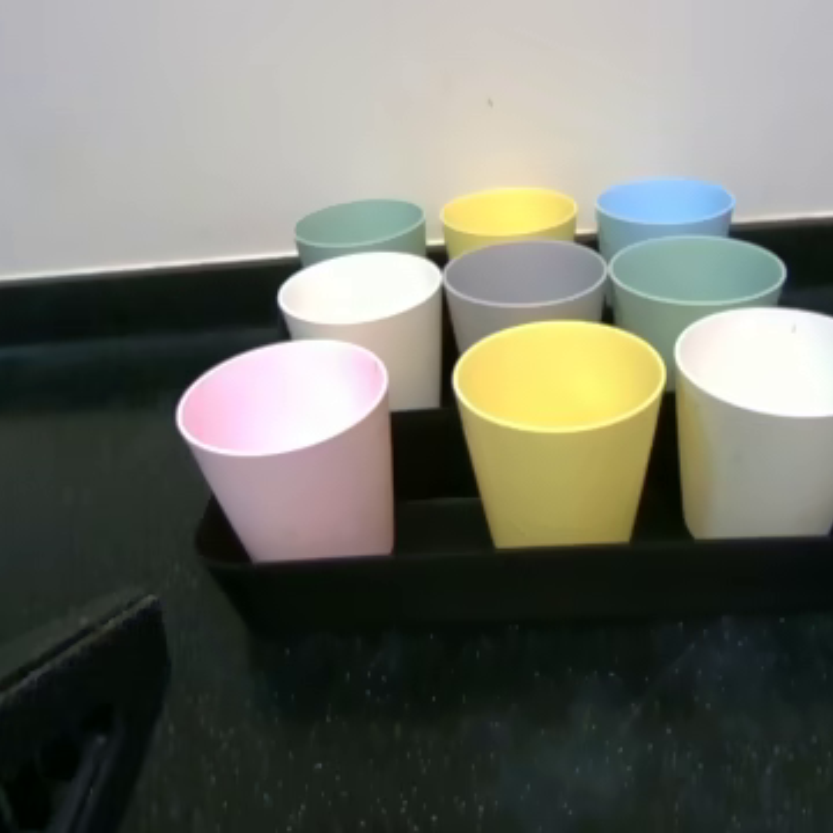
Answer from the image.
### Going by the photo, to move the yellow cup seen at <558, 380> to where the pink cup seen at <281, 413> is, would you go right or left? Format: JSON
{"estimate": "left"}

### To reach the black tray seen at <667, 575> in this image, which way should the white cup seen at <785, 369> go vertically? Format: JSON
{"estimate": "down"}

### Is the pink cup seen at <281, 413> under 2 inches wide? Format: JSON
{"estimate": false}

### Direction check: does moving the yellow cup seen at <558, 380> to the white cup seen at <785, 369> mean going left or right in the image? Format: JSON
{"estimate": "right"}

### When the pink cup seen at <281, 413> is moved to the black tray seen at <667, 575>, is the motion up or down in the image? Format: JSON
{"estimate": "down"}

